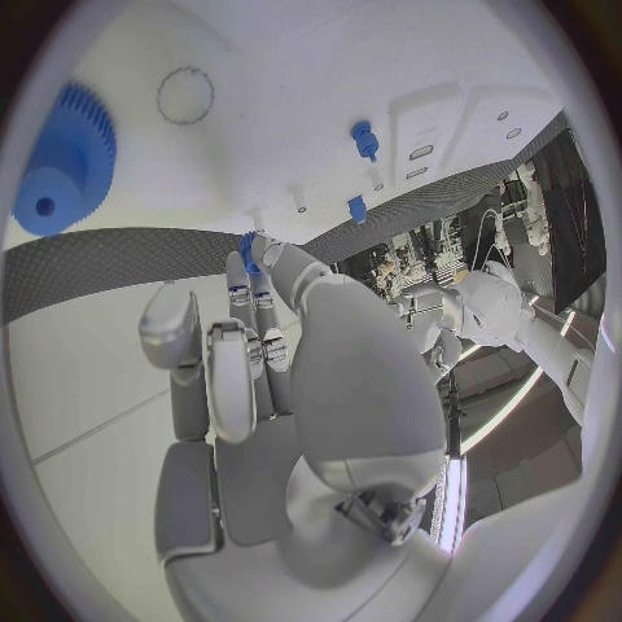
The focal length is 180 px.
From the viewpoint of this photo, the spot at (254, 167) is 9.9 cm away.
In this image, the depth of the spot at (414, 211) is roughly 32.7 cm.
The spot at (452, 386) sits 55.7 cm from the camera.
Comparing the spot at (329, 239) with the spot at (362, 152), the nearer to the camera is the spot at (362, 152).
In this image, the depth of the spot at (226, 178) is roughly 9.8 cm.
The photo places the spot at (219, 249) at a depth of 22.0 cm.
